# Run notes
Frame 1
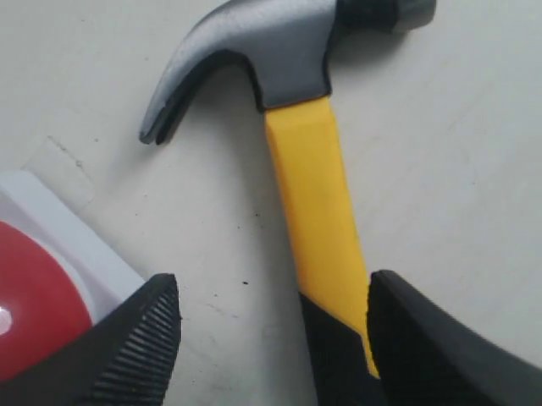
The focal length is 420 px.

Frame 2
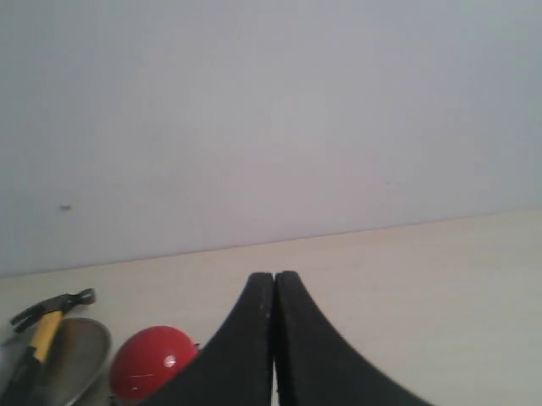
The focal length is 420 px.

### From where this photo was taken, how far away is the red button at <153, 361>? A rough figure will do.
42 centimeters

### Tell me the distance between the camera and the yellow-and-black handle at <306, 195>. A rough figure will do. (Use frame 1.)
14 centimeters

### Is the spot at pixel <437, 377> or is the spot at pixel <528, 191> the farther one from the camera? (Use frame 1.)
The spot at pixel <528, 191>

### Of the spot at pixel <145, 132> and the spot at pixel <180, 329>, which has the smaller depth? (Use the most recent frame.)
The spot at pixel <180, 329>

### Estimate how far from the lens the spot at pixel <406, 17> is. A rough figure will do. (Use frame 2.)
55 centimeters

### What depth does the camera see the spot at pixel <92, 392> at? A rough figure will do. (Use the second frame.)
49 centimeters

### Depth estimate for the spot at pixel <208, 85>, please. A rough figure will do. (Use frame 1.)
16 centimeters

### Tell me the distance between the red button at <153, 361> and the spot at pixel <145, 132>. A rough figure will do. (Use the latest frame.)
36 centimeters

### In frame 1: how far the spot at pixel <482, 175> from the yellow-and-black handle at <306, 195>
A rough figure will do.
7 centimeters

